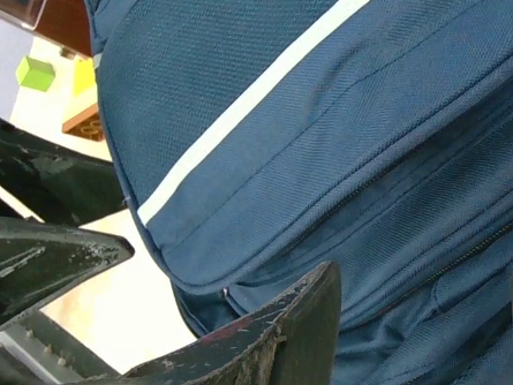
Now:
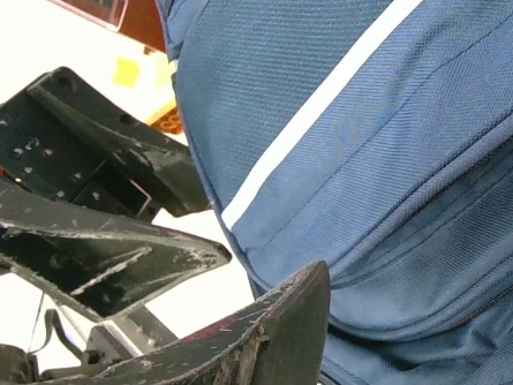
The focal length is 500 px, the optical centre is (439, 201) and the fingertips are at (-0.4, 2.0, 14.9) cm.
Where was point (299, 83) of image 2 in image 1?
[225, 87]
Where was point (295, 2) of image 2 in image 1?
[226, 10]
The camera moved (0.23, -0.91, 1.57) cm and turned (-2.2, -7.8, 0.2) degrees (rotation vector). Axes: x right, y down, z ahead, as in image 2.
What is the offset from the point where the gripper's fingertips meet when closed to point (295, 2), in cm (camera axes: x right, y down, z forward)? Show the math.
Match in image 1: (226, 10)
Lens distortion: small
Corrected for the turn = (226, 10) rotated by (2.2, 7.8, -0.2) degrees = (299, -2)
Disparity in x = 299 - 295 = 4 px, too small to triangulate
Depth by eye: about 19.3 cm
Right of the camera = (x - centre x) * depth / focal length = (295 - 439) * 19.3 / 500 = -5.6 cm
Down from the camera = (y - centre y) * depth / focal length = (2 - 201) * 19.3 / 500 = -7.7 cm
Offset = (right, down, depth) - fingertips = (-5.6, -7.7, 19.3) - (-0.4, 2.0, 14.9) = (-5.2, -9.7, 4.4) cm
Would closing now pinch that exact spot? no
